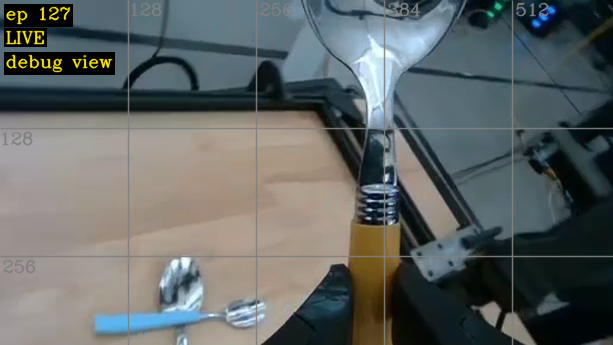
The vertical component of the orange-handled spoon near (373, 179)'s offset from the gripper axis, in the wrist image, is 0.03 meters up.
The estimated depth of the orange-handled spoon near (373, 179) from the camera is 0.10 meters.
